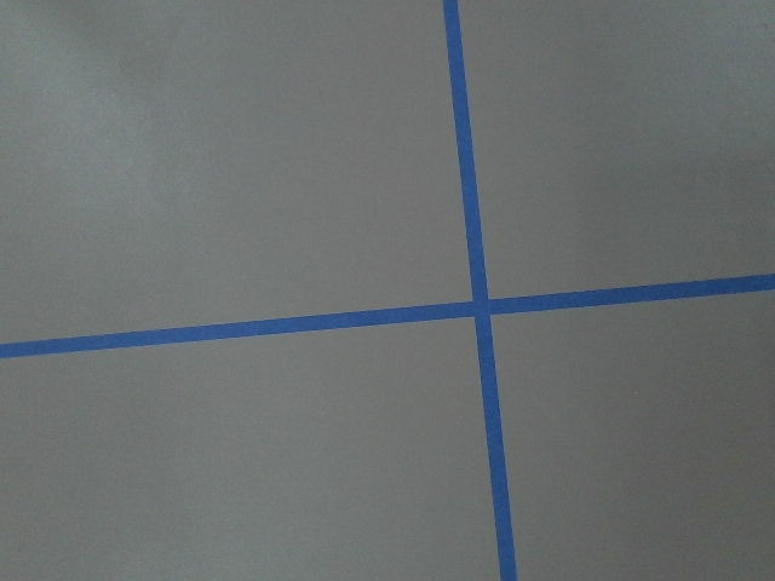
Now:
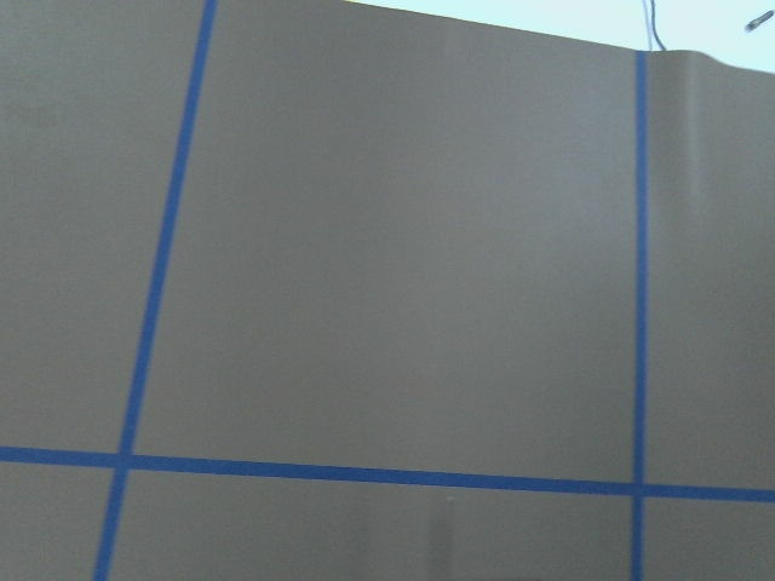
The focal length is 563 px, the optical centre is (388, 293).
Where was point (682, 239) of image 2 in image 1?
out of view
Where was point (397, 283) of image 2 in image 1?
[744, 53]
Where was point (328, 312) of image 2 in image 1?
[665, 106]
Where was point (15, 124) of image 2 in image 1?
out of view
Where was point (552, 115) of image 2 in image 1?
out of view
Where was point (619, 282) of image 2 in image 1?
out of view
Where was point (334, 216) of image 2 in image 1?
out of view
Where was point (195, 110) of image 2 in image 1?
out of view
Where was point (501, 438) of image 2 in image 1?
out of view
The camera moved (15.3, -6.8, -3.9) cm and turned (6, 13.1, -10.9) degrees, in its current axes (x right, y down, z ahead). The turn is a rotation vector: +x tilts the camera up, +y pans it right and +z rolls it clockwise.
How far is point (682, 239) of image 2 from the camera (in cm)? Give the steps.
Same point in image 1: out of view, so can't triangulate
Depth ≈ 50.4 cm
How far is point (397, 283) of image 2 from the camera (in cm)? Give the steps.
Same point in image 1: (744, 53)
Lens distortion: small
With the camera's turn undone = (744, 53) rotated by (-6, -13.1, 10.9) degrees = (604, 191)
Parallax in x = 604 - 397 = 207 px
Pixels from centre = 604 - 388 = 216 px
Depth = (focal length * move right - pixels from centre * move ahead) / parallax = (563 * 15.3 - 216 * (-3.9)) / 207 = (8613.9 - (-842.4)) / 207 = 9456.3 / 207 = 45.7 cm
